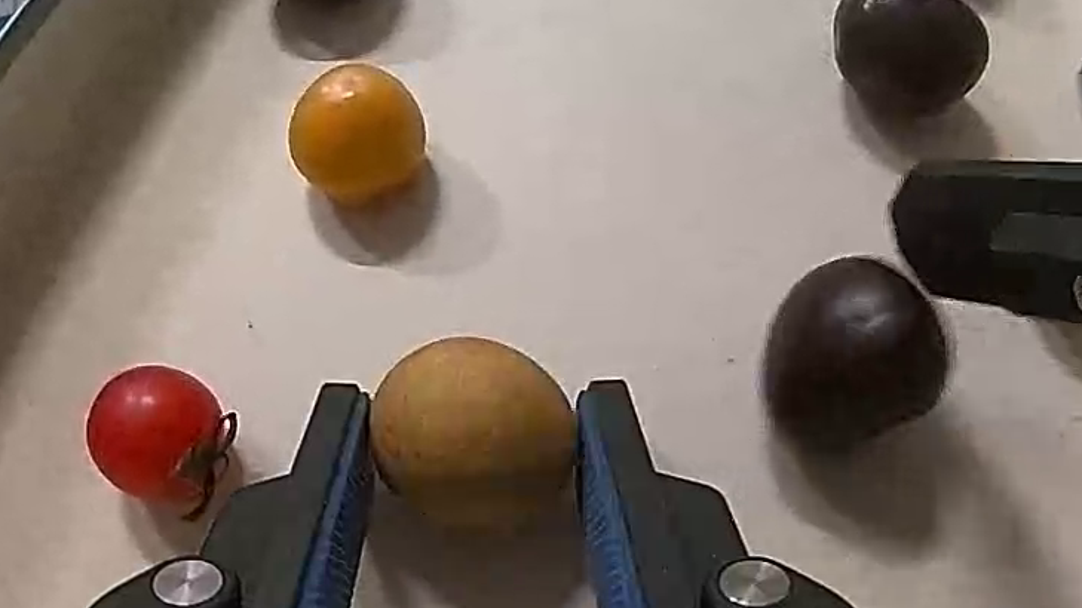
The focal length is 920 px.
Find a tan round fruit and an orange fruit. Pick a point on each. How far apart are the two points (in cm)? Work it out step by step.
Tan round fruit: pixel (474, 427), depth ≈ 10.6 cm
Orange fruit: pixel (356, 134), depth ≈ 14.3 cm
Offset across the image ≈ 4.1 cm
Depth offset = 14.3 - 10.6 = 3.7 cm
Straight-line distance = √(offset across the image² + depth offset²) = √(4.1² + 3.7²) = 5.5 cm
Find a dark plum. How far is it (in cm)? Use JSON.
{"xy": [855, 352], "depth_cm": 11.5}
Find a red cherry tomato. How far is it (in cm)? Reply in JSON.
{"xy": [156, 427], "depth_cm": 11.7}
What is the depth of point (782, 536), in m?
0.12
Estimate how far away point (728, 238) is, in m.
0.15
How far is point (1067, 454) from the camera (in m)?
0.12
